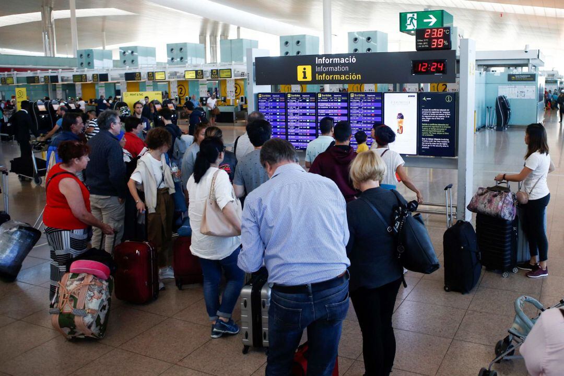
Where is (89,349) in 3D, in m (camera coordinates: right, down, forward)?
(-1.47, 1.24, 4.07)

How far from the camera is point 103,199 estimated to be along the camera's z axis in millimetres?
5465

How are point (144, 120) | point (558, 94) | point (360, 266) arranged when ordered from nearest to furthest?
point (360, 266)
point (144, 120)
point (558, 94)

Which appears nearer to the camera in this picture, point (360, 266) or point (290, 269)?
point (290, 269)

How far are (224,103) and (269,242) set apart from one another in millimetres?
23786

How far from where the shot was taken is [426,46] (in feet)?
22.6

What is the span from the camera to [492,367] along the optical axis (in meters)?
3.59

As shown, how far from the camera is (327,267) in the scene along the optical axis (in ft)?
8.53

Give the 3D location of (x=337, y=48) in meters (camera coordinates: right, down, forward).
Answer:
(5.57, -14.07, 53.84)

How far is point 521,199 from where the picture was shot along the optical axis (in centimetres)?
519

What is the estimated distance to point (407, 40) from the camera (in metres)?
55.5

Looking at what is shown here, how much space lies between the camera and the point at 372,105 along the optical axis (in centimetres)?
759

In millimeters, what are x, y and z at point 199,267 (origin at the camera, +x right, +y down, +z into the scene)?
(-815, 779, 5246)

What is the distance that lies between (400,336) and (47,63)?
1113 inches

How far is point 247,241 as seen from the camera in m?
2.65

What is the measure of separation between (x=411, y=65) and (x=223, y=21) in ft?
94.2

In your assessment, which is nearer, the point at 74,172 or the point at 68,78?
the point at 74,172

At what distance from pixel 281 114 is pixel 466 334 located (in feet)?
16.5

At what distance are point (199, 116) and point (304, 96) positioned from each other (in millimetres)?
2320

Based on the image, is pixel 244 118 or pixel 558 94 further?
pixel 558 94

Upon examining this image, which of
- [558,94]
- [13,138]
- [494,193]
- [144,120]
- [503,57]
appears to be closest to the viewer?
[494,193]

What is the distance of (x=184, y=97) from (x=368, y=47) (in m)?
14.0

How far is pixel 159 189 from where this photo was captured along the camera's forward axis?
5.27 meters
